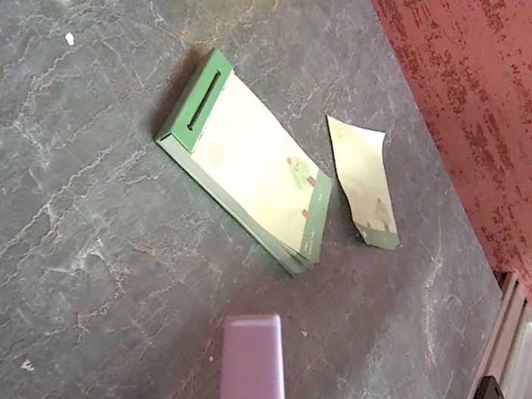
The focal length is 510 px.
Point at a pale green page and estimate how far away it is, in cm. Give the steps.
Pixel: (247, 153)
Endpoints: (209, 113), (309, 213)
Size in pixels = √((309 − 209)² + (213 − 113)²) = 141 px
Physical size ≈ 10.6 cm
Distance = focal length × physical size ÷ size in pixels = 510 × 10.6 ÷ 141 = 38.3 cm
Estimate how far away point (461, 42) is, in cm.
65.7
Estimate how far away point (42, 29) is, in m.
0.297
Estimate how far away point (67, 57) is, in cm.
30.4
